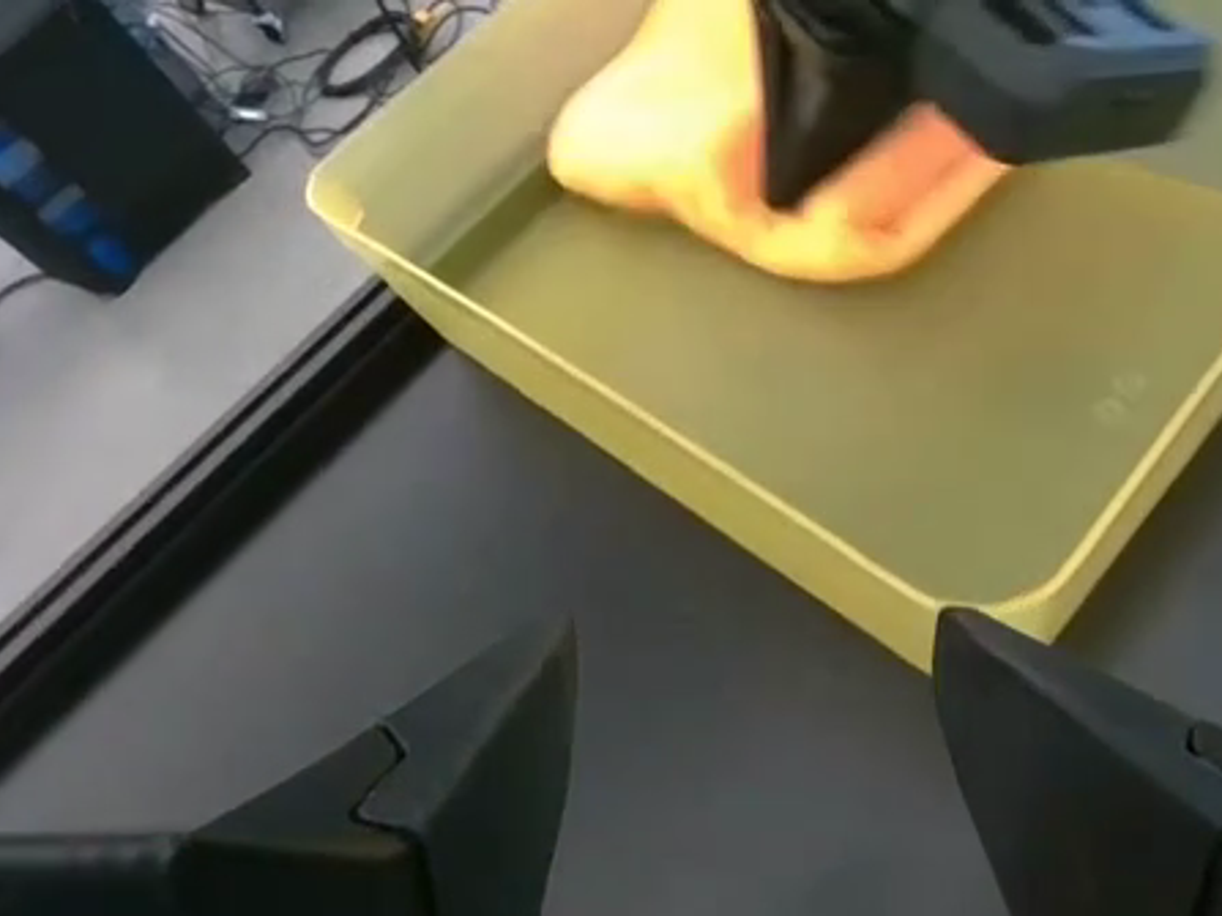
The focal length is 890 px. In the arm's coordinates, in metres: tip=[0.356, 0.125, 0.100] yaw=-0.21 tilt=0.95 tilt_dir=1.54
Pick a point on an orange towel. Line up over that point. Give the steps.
Orange towel: pixel (714, 168)
Where the gripper would land: (851, 849)
Error right in the image ≈ -0.018 m
Error up in the image ≈ 0.200 m
Image right, in the arm's axes = (cos(yaw), sin(yaw)) = (cos(-0.21), sin(-0.21)) = (0.978, -0.208)
Image up, in the arm's axes = (-sin(yaw), cos(yaw)) = (0.208, 0.978)
Move = error right × image right + error up × image up = -0.018 × (0.978, -0.208) + 0.200 × (0.208, 0.978) = (0.024, 0.199) m
Goal = tip + move = (0.356, 0.125) + (0.024, 0.199) = (0.380, 0.324) m
Distance to move = √(0.024² + 0.199²) = 0.200 m
Lined up before moving (within 0.02 m)? 0.200 ≥ 0.02, so no
